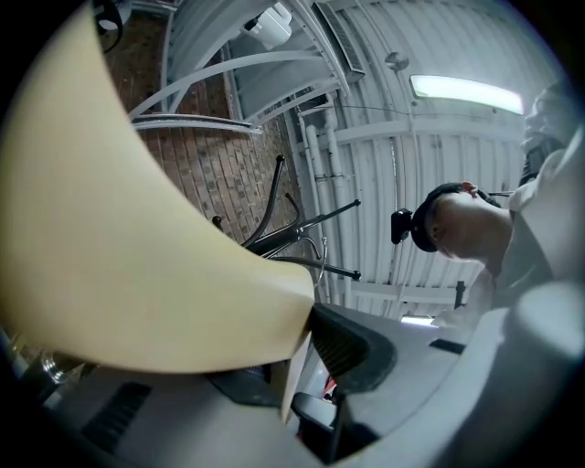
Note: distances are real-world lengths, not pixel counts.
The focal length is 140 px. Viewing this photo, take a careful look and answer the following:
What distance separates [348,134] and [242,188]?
1115 mm

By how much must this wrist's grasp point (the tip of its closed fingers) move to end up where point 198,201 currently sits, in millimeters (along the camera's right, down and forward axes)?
(-475, -223, 481)

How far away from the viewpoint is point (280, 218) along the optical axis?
114.6 centimetres

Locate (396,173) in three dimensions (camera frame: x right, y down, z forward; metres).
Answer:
(1.086, -0.670, 1.199)

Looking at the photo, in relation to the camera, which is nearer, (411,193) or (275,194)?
(275,194)

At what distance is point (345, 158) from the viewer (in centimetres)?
138.5

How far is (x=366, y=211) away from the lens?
151.7 centimetres

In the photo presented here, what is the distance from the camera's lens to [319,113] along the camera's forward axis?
1.09m

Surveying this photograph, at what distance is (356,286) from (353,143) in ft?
6.10

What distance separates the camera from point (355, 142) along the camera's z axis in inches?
49.24

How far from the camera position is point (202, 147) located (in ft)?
1.86

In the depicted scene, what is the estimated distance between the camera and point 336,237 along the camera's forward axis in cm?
161.3

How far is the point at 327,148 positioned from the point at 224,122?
3.595 feet

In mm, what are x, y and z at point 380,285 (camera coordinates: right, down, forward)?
(1245, 714, 1736)

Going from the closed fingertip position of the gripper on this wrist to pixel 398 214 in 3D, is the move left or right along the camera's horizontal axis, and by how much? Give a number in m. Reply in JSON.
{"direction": "right", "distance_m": 0.274}

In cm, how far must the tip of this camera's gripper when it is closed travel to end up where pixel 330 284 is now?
180.9

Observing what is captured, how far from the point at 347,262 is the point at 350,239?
39.9 cm

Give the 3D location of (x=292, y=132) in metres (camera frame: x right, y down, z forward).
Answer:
(-0.011, -1.121, 1.282)

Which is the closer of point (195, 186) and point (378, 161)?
point (195, 186)

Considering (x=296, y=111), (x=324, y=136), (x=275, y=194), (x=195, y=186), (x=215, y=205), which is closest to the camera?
(x=275, y=194)

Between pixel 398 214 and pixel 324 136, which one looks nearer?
pixel 398 214

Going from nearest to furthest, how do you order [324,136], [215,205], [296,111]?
[215,205], [296,111], [324,136]

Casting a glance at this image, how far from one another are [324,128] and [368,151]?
534 mm

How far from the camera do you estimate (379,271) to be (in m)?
1.72

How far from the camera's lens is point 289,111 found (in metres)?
1.18

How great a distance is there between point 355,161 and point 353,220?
70.1 centimetres

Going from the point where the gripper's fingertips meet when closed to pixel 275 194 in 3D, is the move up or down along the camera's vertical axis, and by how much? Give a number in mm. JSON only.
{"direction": "up", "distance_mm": 148}
